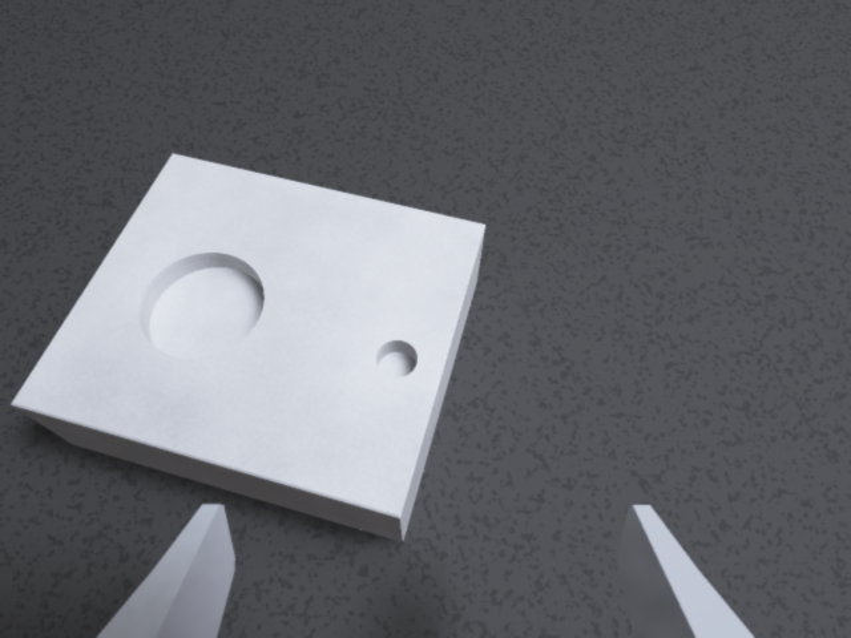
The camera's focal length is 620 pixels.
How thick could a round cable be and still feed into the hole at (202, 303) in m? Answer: About 0.036 m.
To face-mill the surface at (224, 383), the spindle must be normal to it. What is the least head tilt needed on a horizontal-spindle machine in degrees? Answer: About 90 degrees.
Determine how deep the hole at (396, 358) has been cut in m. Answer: About 0.008 m.
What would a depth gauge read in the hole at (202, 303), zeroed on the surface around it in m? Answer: About 0.008 m.
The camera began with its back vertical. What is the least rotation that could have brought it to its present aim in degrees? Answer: About 61 degrees.
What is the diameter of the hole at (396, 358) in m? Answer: About 0.012 m.
